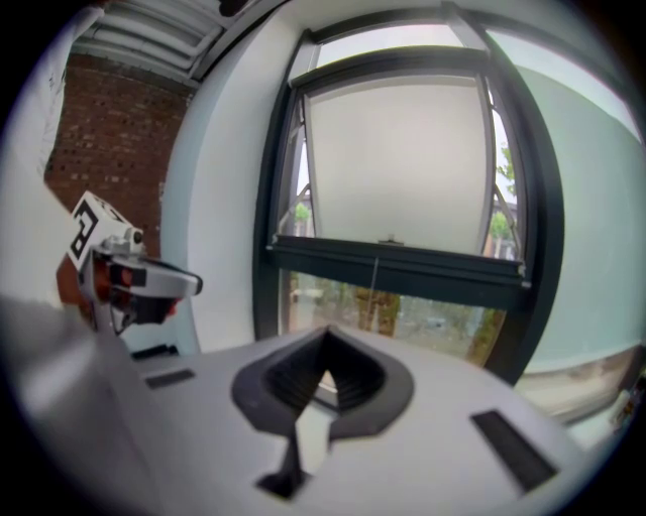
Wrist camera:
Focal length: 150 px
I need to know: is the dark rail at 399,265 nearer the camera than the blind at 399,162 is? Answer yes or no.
Yes.
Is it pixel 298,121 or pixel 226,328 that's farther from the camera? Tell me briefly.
My answer is pixel 298,121.
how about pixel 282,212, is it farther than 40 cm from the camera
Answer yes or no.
Yes.
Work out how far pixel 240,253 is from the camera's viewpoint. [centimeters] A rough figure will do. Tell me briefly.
It's roughly 53 cm from the lens.
